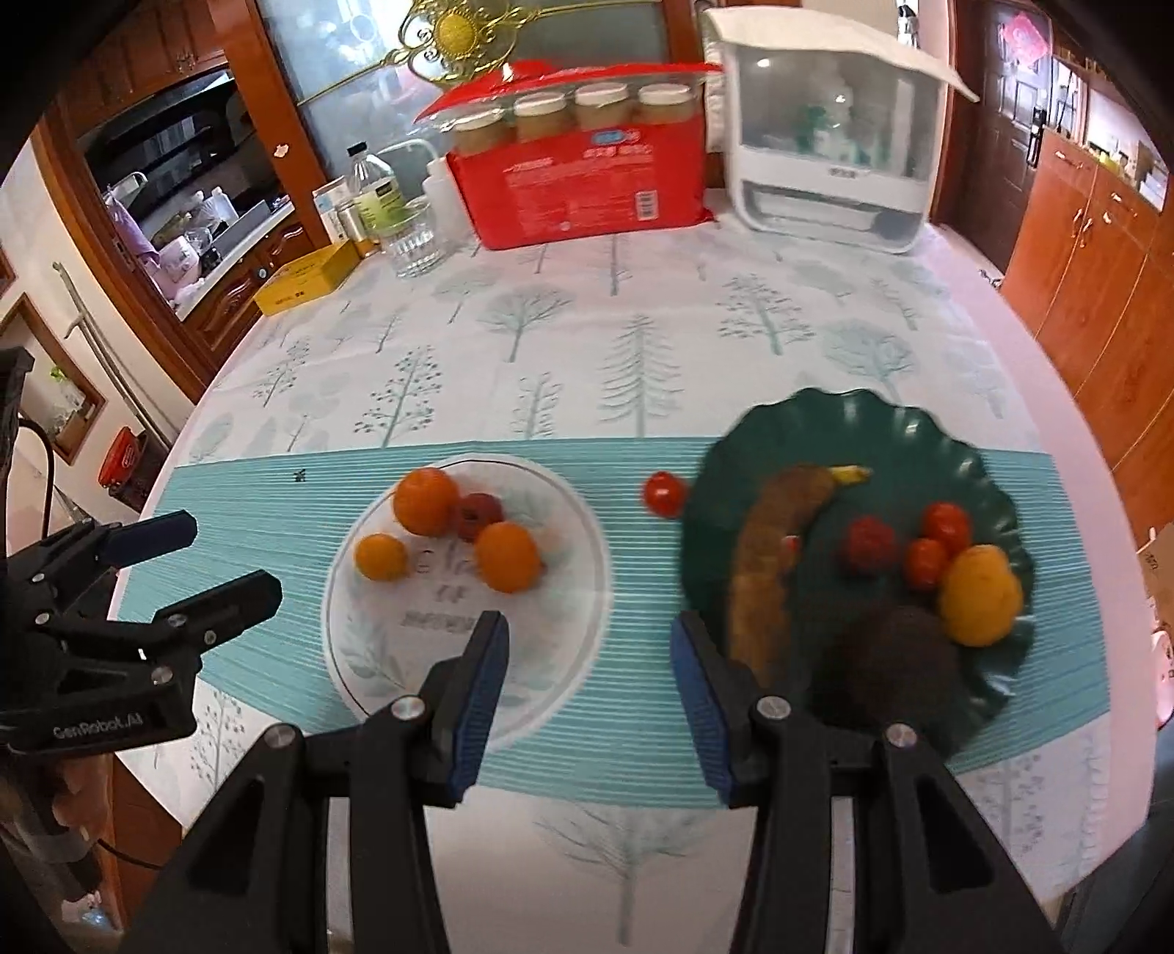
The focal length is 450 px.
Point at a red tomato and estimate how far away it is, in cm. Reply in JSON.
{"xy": [666, 492], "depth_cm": 25.4}
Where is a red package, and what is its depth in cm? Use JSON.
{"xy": [577, 183], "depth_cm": 40.8}
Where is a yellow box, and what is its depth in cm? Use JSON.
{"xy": [312, 276], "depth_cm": 52.1}
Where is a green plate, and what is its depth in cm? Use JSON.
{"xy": [919, 465], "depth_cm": 24.2}
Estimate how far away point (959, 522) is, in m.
0.199
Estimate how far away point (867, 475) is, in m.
0.235
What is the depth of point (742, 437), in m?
0.263
